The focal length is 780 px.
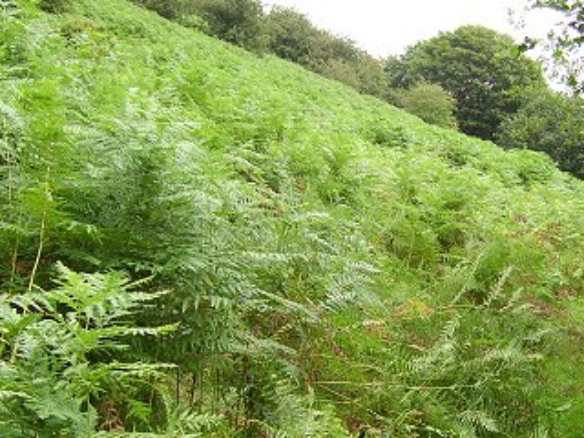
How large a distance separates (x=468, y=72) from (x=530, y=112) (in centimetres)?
1785

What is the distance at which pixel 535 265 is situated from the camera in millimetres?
9747

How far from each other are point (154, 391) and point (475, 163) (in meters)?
14.0

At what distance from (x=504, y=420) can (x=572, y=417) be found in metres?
0.76

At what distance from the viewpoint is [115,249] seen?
160 inches

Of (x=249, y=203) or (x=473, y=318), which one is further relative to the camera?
(x=473, y=318)

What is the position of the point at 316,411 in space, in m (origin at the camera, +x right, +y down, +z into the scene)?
(0.14, 1.14, 4.56)

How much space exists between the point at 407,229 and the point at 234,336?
5.12 metres

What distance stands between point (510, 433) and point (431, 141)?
12.6 m

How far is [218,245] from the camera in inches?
171

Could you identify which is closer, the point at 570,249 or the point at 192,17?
the point at 570,249

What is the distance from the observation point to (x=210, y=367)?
4413mm

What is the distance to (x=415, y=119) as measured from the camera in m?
24.1

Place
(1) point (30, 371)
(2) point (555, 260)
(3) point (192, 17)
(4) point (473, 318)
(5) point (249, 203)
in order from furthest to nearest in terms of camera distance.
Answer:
(3) point (192, 17), (2) point (555, 260), (4) point (473, 318), (5) point (249, 203), (1) point (30, 371)

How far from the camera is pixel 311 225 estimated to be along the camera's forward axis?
5.99m

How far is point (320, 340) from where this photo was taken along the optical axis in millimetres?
5451

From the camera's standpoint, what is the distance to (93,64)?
8630 millimetres

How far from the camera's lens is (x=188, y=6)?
30575 millimetres

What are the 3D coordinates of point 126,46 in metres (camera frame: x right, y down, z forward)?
(-2.73, -2.86, 13.89)

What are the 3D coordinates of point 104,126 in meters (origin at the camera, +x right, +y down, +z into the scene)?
(-1.05, -0.51, 4.68)

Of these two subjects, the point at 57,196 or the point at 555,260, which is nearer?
the point at 57,196

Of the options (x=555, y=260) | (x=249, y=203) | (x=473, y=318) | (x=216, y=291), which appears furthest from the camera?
(x=555, y=260)

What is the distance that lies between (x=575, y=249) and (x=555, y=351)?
4.72 m
